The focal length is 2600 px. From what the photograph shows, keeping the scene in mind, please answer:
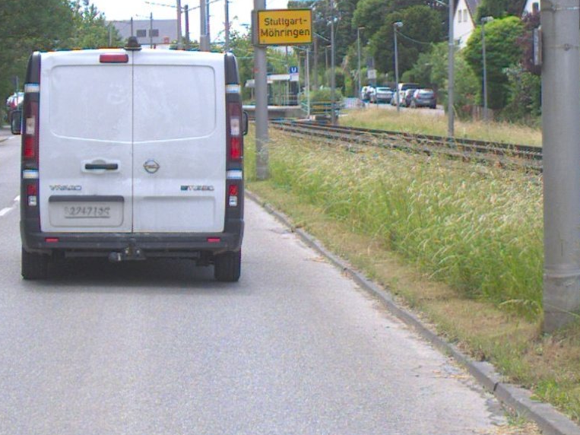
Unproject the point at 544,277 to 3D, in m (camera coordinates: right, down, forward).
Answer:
(1.62, 0.38, 16.72)

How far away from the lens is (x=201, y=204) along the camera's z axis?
20494 millimetres

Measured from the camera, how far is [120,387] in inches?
556

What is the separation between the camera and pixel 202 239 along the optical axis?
20501mm

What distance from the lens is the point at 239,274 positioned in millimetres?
21195

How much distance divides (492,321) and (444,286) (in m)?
3.41

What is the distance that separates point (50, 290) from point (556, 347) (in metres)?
7.35

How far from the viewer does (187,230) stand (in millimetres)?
20483

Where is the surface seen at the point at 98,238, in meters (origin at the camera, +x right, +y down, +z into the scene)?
(-1.50, 0.16, 20.43)

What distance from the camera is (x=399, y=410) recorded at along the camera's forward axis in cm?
1331

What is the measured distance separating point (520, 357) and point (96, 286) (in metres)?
7.43

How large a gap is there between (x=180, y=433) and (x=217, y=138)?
333 inches

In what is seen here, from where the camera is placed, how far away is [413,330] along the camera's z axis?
18.3 m

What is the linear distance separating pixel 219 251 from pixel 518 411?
719 centimetres

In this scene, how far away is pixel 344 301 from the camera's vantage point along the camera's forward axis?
20.5m

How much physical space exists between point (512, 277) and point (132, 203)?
3.53 metres

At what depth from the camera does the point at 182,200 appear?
20482mm

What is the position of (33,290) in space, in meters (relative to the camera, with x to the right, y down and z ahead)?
(-2.08, 0.58, 21.00)
